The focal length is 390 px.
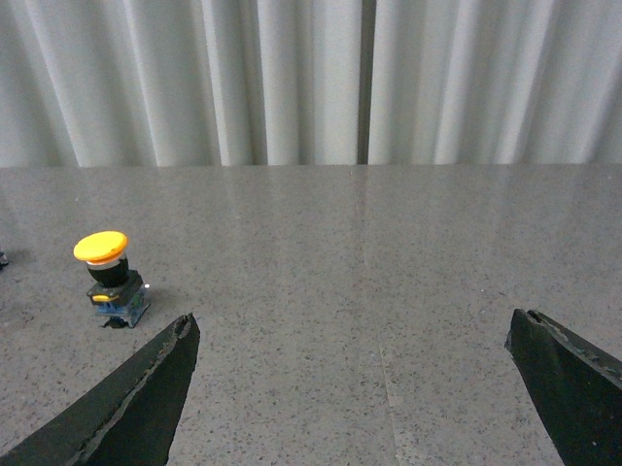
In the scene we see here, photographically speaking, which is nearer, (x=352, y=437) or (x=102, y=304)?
(x=352, y=437)

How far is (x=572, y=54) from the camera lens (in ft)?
2.040

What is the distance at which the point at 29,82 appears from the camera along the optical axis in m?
0.665

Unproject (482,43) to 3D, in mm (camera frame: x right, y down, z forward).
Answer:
(271, -308, 606)

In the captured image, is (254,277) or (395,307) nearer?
(395,307)

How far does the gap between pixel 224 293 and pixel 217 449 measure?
6.19 inches

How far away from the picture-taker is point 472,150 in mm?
706

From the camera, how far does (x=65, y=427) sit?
0.062 metres

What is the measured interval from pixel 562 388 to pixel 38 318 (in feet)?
1.307

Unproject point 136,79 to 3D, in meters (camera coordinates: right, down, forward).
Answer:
(-0.297, -0.270, 0.653)

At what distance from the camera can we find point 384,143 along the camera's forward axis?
681mm

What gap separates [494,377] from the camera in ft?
0.936

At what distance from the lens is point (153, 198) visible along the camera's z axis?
56.6 cm

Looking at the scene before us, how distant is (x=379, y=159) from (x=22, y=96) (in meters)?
0.636

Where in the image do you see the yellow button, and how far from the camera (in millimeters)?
(110,278), 313 millimeters

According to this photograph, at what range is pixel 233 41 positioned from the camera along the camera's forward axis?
61.9 cm

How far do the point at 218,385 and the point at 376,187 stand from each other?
0.402 metres

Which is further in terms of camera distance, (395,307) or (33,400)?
(395,307)
